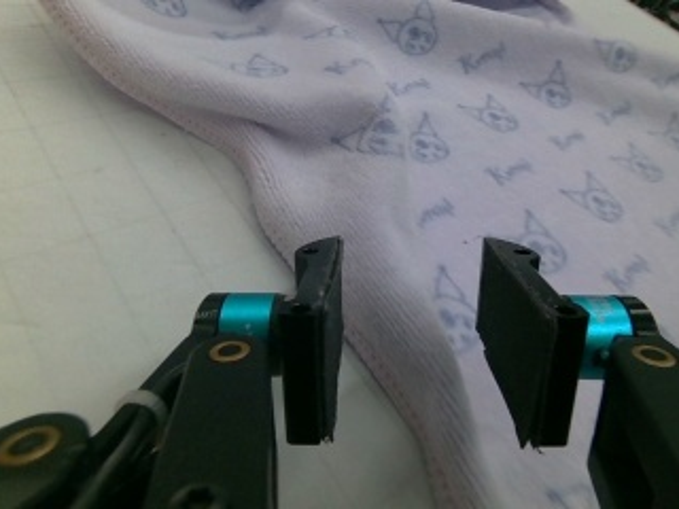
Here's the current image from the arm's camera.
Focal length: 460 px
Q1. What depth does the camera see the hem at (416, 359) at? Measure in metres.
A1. Approximately 0.098 metres.

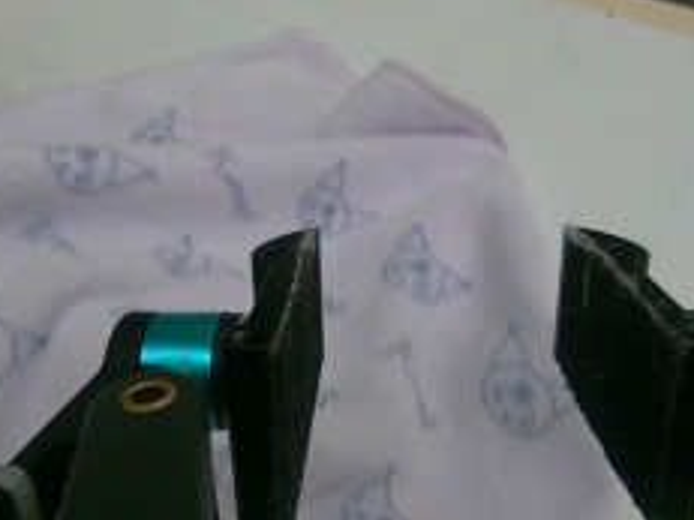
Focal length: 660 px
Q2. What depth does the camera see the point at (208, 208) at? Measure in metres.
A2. Approximately 0.225 metres.

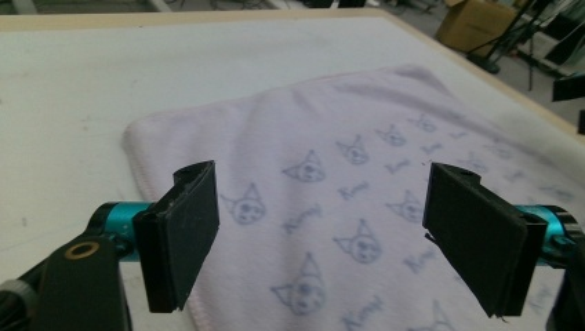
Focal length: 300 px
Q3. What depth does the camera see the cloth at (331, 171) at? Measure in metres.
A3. Approximately 0.225 metres.

